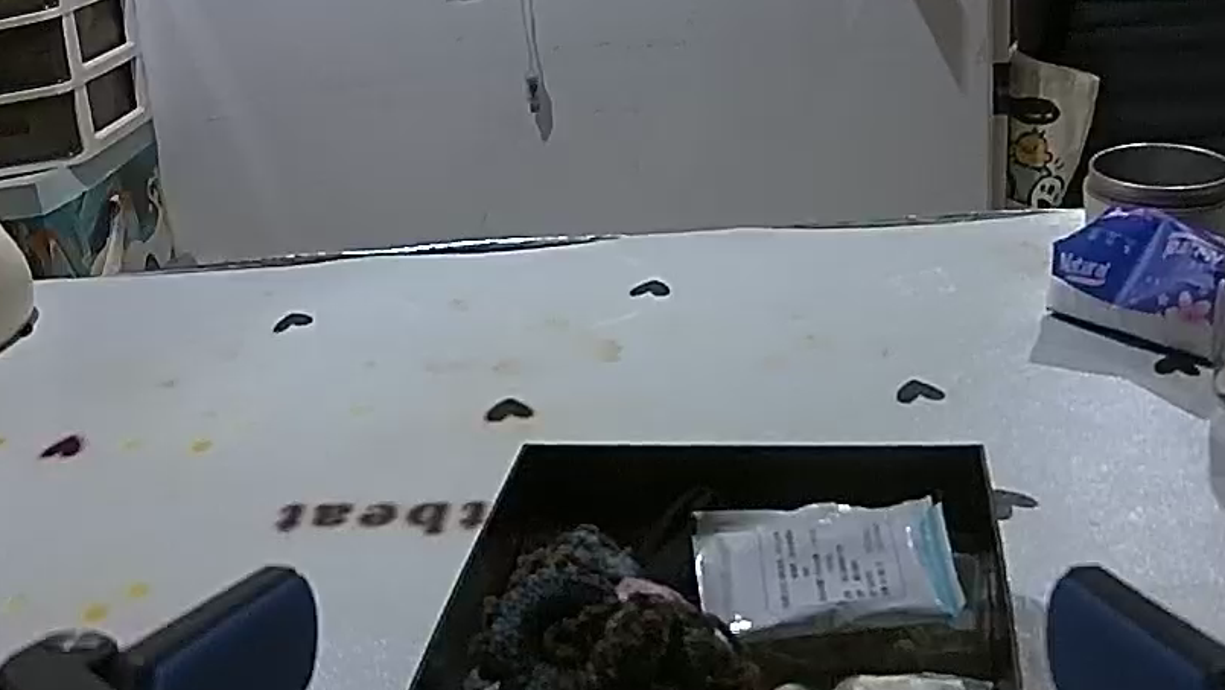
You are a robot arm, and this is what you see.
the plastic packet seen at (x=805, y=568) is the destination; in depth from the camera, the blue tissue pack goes closer
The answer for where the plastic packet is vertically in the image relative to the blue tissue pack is down.
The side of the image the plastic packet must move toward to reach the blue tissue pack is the right.
